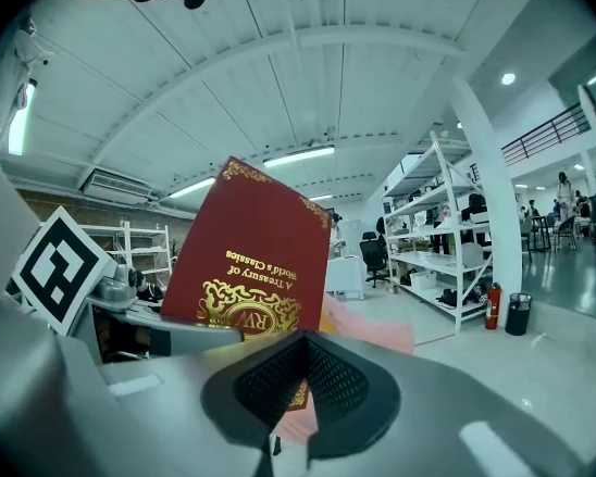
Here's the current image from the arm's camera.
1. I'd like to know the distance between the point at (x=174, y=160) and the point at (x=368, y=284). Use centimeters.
459.1 centimeters
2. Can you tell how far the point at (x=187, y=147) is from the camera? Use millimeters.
2247 millimeters
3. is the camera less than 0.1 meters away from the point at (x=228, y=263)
No
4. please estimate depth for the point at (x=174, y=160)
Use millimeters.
2454 millimeters
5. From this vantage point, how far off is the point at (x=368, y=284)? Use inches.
133.4 inches
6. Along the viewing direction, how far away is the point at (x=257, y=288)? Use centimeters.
16.7 centimeters
